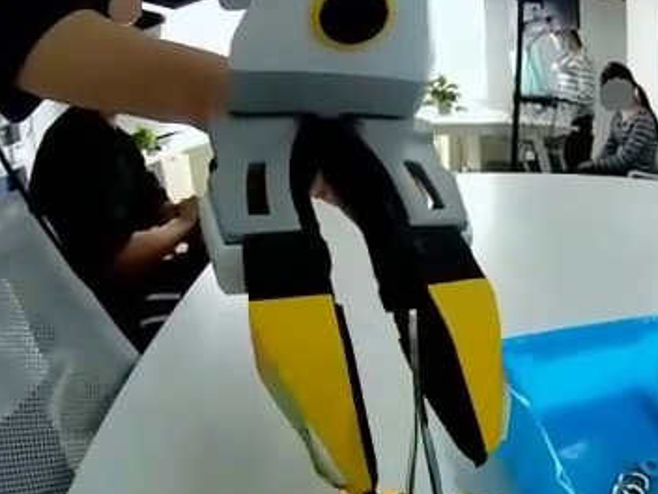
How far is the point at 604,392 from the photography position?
17.1 cm

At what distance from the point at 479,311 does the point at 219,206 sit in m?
0.079

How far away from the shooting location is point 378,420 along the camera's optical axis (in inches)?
7.99

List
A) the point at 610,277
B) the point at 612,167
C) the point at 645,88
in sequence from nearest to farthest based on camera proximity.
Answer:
the point at 610,277 < the point at 612,167 < the point at 645,88

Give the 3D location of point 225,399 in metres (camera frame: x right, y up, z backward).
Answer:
(-0.072, -0.095, -0.241)

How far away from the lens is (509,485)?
5.66 inches

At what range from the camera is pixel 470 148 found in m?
2.954

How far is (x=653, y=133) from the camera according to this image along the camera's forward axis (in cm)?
151.1

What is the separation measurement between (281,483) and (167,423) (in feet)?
0.324

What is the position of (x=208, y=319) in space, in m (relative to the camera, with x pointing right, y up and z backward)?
(-0.111, -0.060, -0.344)

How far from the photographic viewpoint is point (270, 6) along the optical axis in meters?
0.116

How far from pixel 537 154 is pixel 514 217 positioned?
193.3 cm

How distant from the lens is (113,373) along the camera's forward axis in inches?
11.20

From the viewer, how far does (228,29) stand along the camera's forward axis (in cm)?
385.3

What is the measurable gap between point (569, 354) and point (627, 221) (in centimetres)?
40.9

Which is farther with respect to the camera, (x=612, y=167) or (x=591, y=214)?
(x=612, y=167)

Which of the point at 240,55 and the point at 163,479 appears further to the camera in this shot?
the point at 163,479

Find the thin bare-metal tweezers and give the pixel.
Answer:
(417,440)
